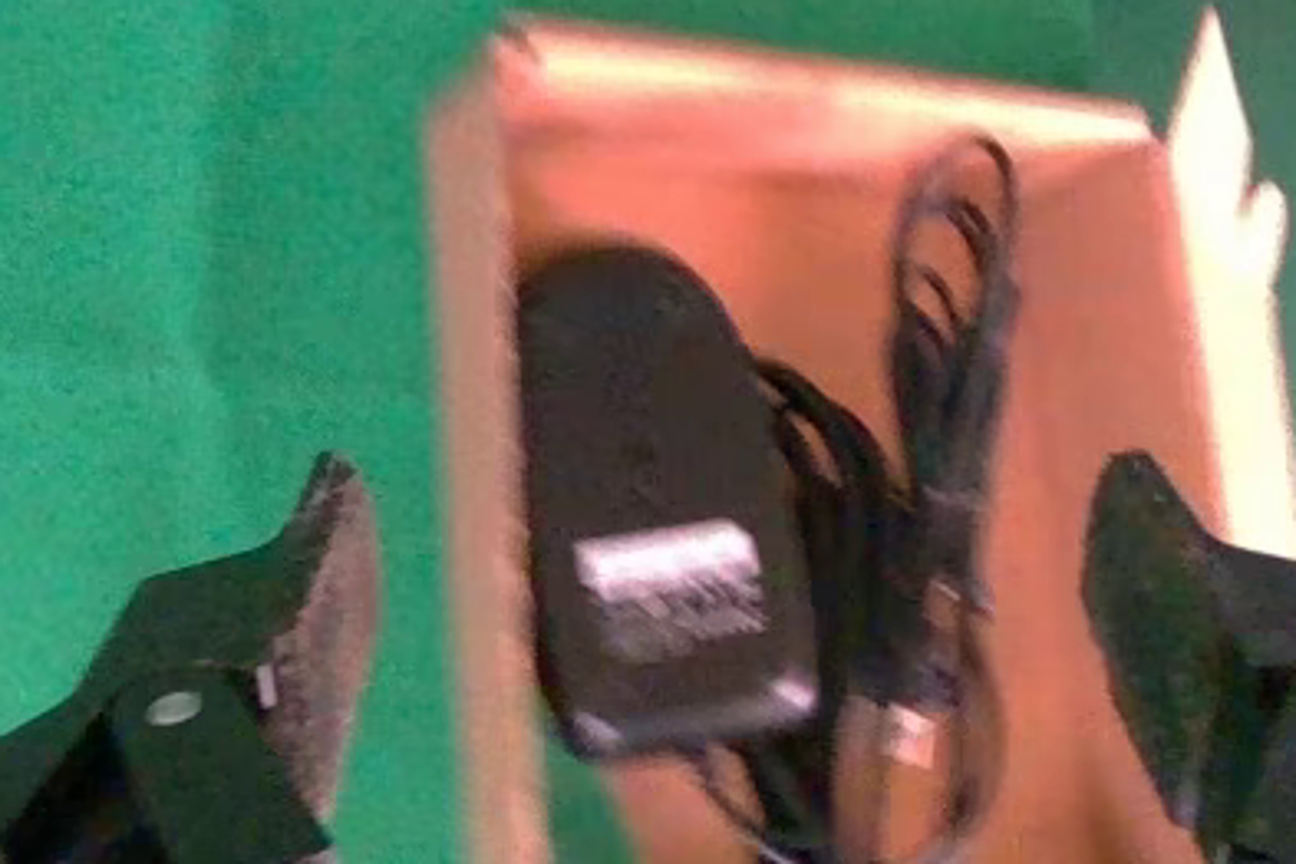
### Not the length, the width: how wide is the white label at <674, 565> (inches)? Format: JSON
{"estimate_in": 1.1}

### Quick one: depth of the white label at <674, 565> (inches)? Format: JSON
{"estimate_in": 12.2}

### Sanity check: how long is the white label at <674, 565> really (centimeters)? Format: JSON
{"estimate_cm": 3.7}

